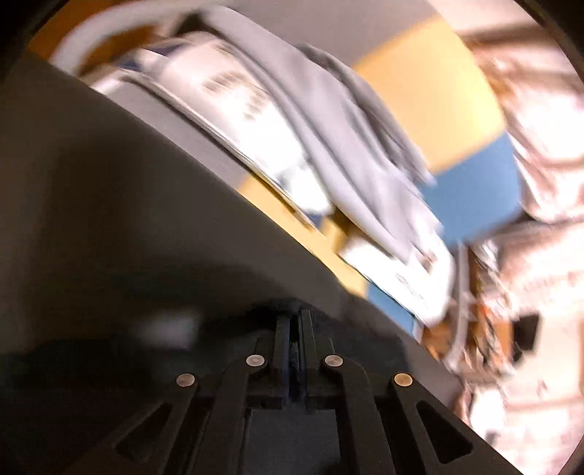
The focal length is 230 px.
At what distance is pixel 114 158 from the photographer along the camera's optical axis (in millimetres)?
136

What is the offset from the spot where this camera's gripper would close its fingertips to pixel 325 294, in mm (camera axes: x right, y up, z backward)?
(31, 0, -66)

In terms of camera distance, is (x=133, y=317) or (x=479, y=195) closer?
(x=133, y=317)

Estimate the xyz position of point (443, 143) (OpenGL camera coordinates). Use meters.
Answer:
(0.430, 0.314, -0.471)

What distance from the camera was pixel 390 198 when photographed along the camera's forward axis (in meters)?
0.474

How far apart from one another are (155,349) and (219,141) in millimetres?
331

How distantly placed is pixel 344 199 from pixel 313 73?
0.882ft

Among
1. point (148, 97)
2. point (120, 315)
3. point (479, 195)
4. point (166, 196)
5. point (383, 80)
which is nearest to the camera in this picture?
point (120, 315)

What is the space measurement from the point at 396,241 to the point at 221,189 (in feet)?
1.366

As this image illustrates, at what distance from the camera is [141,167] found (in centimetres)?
15.0

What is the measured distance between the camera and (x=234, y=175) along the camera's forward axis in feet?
1.266

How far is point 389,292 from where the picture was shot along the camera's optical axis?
1.926ft

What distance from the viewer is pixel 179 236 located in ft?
0.506

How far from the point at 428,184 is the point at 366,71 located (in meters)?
0.373

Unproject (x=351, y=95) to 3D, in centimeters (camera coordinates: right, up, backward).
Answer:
(13.4, 35.3, -39.4)

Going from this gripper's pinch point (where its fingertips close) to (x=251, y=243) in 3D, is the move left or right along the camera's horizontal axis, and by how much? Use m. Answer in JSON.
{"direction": "left", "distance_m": 0.032}

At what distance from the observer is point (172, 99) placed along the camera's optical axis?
0.885 feet

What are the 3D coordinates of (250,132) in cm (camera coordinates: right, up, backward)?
(-6.5, 19.7, -32.2)

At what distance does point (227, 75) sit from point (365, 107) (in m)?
0.302

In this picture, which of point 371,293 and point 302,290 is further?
point 371,293

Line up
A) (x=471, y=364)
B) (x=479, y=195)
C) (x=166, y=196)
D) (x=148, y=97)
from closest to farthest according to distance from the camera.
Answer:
1. (x=166, y=196)
2. (x=148, y=97)
3. (x=479, y=195)
4. (x=471, y=364)

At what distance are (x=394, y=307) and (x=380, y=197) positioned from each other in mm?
373

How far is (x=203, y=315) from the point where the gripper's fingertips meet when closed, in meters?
0.063

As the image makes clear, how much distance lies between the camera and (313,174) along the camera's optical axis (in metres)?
0.389

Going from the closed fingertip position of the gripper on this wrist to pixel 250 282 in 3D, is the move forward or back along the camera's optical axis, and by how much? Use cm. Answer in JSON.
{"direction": "forward", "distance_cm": 3.9}

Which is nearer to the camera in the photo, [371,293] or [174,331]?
[174,331]

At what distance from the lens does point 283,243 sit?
195 millimetres
